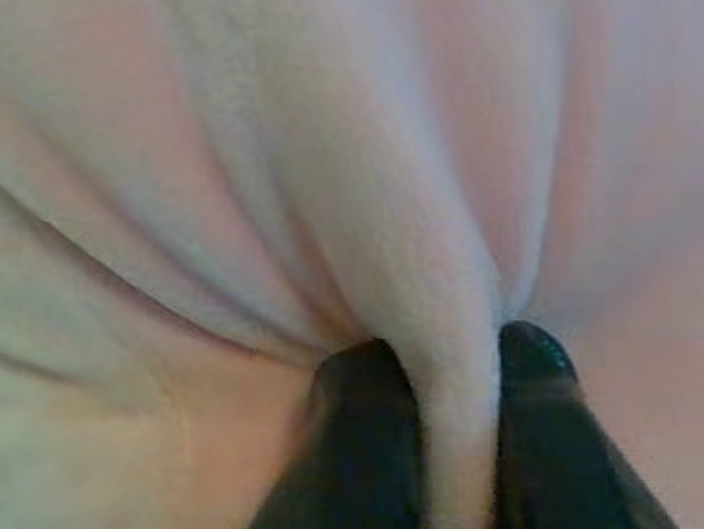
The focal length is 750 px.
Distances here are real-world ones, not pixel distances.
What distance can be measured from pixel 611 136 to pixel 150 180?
5.6 cm

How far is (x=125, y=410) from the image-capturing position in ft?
0.33

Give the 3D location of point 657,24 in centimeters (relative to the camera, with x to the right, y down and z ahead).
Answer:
(3.8, -3.0, 9.3)

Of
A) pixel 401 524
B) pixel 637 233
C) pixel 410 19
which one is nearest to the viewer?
pixel 401 524

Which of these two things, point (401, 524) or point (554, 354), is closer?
point (401, 524)

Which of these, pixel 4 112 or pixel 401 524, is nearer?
pixel 401 524

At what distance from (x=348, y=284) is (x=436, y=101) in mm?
22

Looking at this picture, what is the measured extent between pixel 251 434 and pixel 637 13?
72 mm

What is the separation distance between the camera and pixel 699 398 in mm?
104

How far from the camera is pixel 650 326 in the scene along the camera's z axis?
104 millimetres

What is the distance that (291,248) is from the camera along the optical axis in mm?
84

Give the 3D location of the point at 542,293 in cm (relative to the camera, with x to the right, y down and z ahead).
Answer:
(2.5, 0.4, 9.7)

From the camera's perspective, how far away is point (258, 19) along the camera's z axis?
74 mm

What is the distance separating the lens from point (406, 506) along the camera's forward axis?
0.06 meters

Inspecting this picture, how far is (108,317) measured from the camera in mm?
99

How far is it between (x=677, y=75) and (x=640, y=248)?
0.02 metres

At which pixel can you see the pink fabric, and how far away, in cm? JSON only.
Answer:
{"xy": [392, 147], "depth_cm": 7.4}

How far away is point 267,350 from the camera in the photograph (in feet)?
0.32
